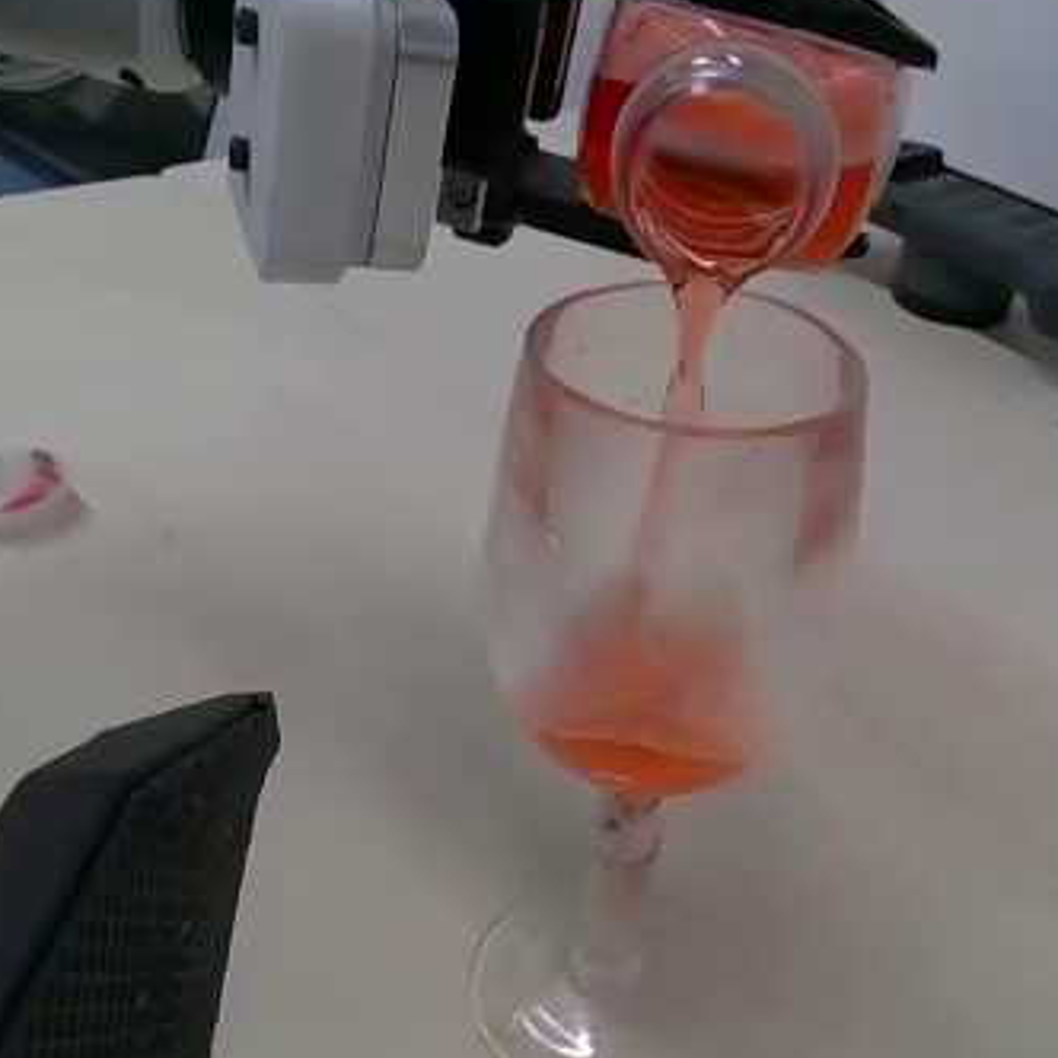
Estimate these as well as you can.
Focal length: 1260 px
How far does the bottle at pixel [740, 138] lie from the point of view of this shot?
It's roughly 207 mm from the lens.

Give me the width of the bottle at pixel [740, 138], please.
53 mm wide.

